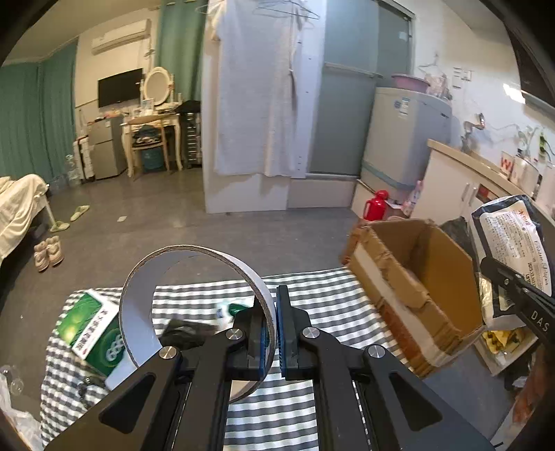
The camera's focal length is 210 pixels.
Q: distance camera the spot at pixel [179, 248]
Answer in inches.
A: The camera's distance to the spot at pixel [179, 248] comes out to 3.9 inches.
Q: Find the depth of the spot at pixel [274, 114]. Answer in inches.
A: In this image, the depth of the spot at pixel [274, 114] is roughly 45.2 inches.
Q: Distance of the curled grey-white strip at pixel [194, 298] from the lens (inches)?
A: The curled grey-white strip at pixel [194, 298] has a depth from the camera of 12.5 inches.
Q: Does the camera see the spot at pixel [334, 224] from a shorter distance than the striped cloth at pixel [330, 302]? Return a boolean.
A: false
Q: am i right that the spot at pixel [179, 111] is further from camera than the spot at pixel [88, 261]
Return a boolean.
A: true
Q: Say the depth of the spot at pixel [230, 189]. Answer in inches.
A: Along the camera's viewing axis, the spot at pixel [230, 189] is 56.2 inches out.
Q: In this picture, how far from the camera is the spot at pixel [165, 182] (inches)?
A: The distance between the lens and the spot at pixel [165, 182] is 78.8 inches.
